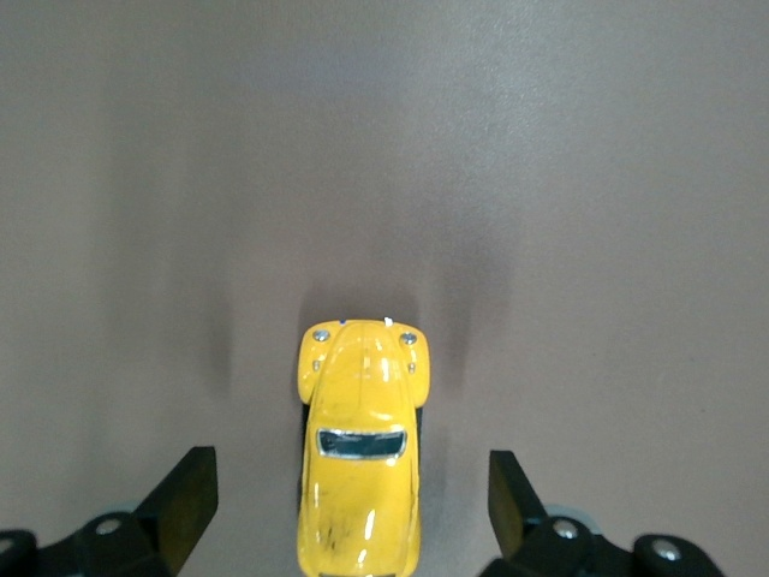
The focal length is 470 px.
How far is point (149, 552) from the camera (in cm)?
9.8
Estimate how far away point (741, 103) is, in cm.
17.8
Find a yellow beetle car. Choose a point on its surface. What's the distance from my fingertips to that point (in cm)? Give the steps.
Where the fingertips would meet: pixel (356, 459), depth: about 16.4 cm
Yellow beetle car: pixel (364, 369), depth: about 15.4 cm
Ahead = object depth - fingertip depth = 15.4 - 16.4 = -1.0 cm
Right of the fingertips: about 0.3 cm
Down from the fingertips: about -3.4 cm
Total distance = sqrt(ahead^2 + right^2 + down^2) = sqrt((-1.0)^2 + 0.3^2 + (-3.4)^2) = 3.6 cm
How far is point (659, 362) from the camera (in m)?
0.183
